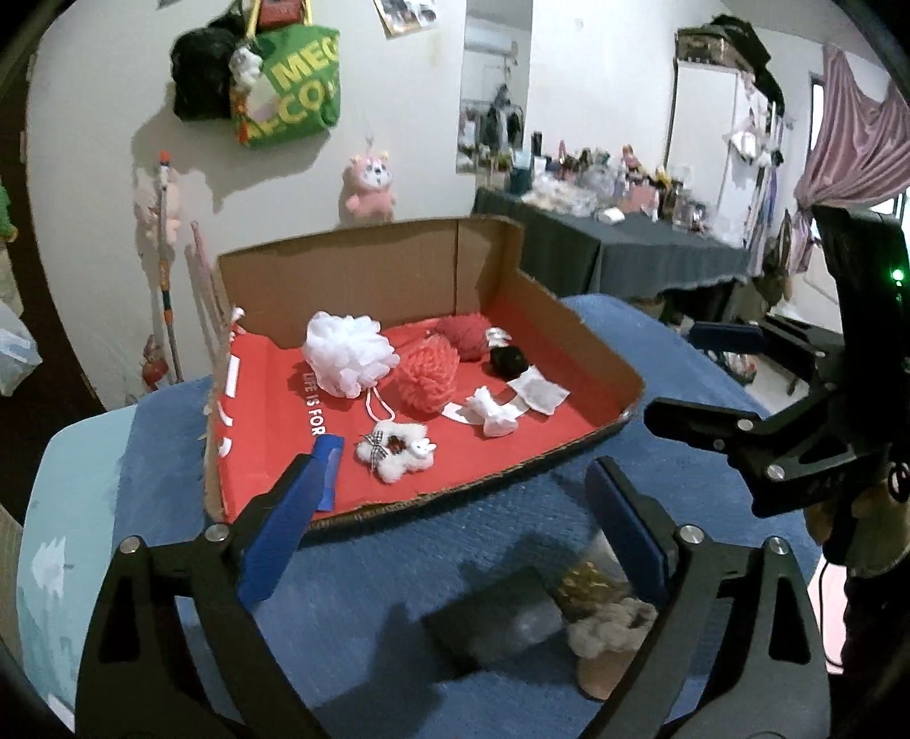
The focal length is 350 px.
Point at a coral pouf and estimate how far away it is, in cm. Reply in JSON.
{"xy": [427, 370], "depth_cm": 30.8}
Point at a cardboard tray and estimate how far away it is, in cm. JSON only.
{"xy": [370, 268], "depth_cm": 38.9}
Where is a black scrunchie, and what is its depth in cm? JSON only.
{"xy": [508, 360], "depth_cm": 36.9}
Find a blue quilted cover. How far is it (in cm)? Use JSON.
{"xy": [455, 546], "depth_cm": 23.0}
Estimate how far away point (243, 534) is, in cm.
6.6
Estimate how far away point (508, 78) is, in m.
1.017
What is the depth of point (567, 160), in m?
1.183
